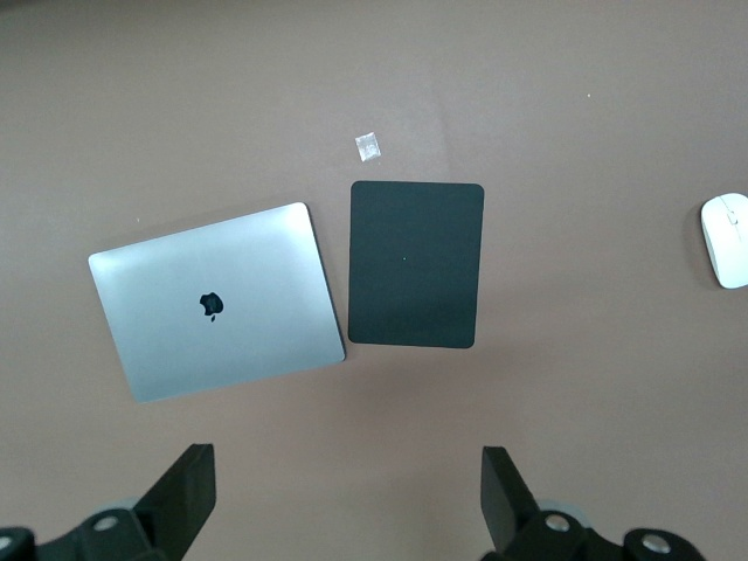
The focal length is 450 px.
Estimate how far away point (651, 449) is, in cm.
58.5
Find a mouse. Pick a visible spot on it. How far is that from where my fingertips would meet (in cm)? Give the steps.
Where the fingertips would meet: pixel (349, 456), depth ≈ 16.4 cm
Mouse: pixel (727, 241), depth ≈ 51.8 cm
Forward = object depth - fingertip depth = 51.8 - 16.4 = 35.4 cm
Right of the fingertips ≈ 41.4 cm
Down from the fingertips ≈ -11.3 cm
Straight-line distance = √(forward² + right² + down²) = √(35.4² + 41.4² + (-11.3)²) = 55.6 cm
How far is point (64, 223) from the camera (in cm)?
59.6
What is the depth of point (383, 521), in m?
0.630
